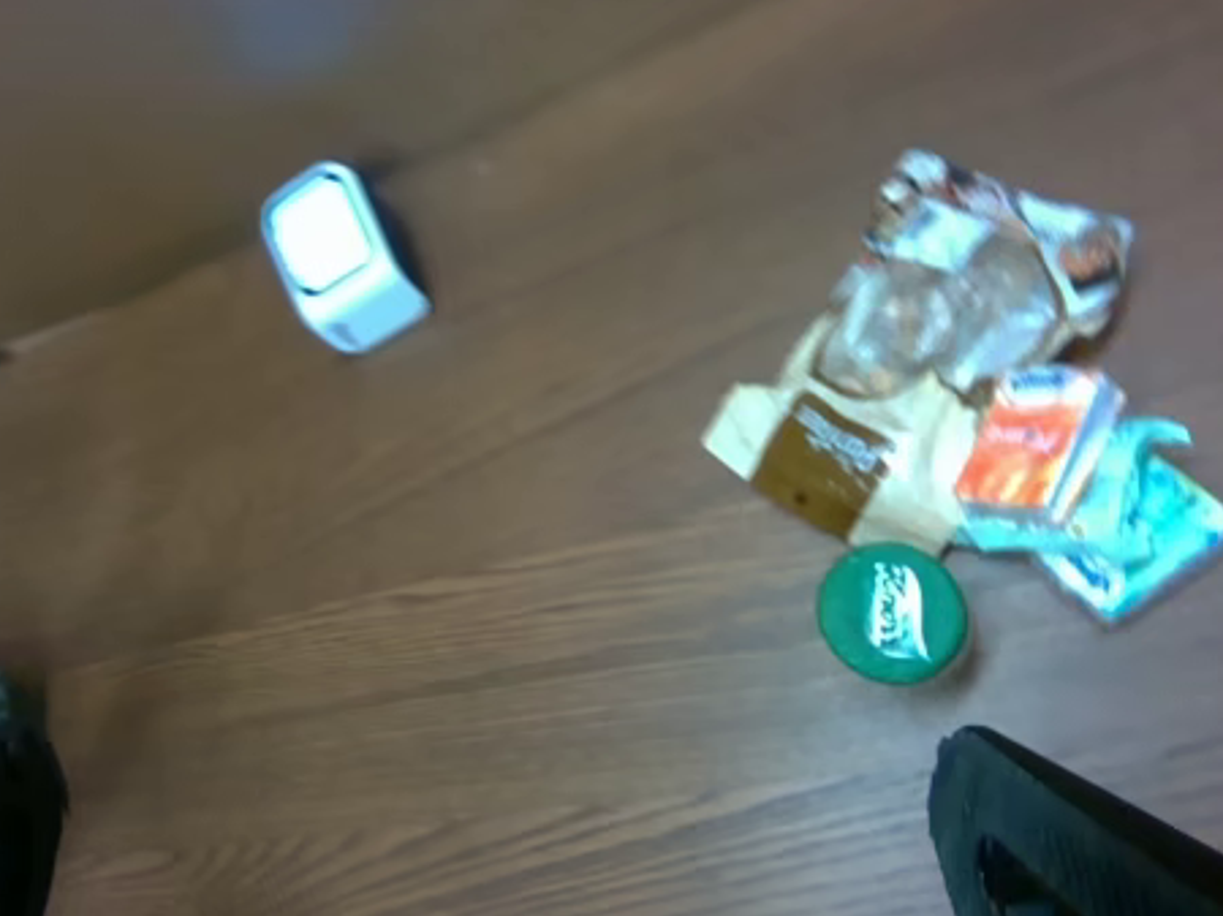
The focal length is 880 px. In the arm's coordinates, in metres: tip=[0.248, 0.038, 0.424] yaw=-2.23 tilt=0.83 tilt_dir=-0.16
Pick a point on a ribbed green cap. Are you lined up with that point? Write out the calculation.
Ribbed green cap: pixel (892, 610)
Going straight down, the gripper lands at: (896, 712)
Error right in the picture ≈ 0.010 m
Error up in the picture ≈ 0.047 m
Picture right, in the arm's axes = (cos(yaw), sin(yaw)) = (cos(-2.23), sin(-2.23)) = (-0.612, -0.790)
Picture up, in the arm's axes = (-sin(yaw), cos(yaw)) = (0.790, -0.612)
Move = error right × picture right + error up × picture up = 0.010 × (-0.612, -0.790) + 0.047 × (0.790, -0.612) = (0.031, -0.037) m
New position = tip + move = (0.248, 0.038) + (0.031, -0.037) = (0.279, 0.001) m
Length of the move = √(0.031² + (-0.037)²) = 0.048 m
Lined up (within 0.02 m)? 0.048 ≥ 0.02, so no
